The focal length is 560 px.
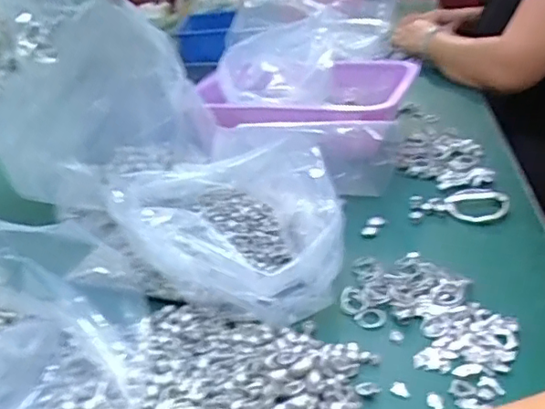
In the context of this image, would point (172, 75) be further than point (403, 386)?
Yes

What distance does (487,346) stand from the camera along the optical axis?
0.40 meters

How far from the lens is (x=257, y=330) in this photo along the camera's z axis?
1.424 ft

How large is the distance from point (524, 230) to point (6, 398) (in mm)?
440

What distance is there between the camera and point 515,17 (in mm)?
706

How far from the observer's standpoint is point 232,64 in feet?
2.55

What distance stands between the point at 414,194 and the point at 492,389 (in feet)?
0.84

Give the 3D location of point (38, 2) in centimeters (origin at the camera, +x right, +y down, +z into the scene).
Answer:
(-48.1, -41.6, 114.3)

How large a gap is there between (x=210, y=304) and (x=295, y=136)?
0.18 m

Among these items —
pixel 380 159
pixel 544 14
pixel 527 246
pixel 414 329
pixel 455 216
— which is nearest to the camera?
pixel 414 329

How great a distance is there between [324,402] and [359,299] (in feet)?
0.37

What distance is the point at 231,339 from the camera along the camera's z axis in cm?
43.1

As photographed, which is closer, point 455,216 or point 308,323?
point 308,323

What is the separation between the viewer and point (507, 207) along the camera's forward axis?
1.787 ft

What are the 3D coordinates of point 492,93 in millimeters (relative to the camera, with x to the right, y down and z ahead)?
(315, -159, 796)

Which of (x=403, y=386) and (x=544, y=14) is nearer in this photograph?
(x=403, y=386)

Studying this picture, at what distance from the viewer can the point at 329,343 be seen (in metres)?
0.42

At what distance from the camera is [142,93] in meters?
0.59

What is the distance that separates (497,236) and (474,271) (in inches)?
2.60

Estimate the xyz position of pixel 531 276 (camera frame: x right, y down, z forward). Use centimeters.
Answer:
(21.2, 5.9, 45.5)

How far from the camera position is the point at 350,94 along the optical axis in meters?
0.87

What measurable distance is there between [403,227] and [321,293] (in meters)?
0.14

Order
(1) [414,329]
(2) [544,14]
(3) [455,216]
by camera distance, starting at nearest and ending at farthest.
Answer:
(1) [414,329]
(3) [455,216]
(2) [544,14]
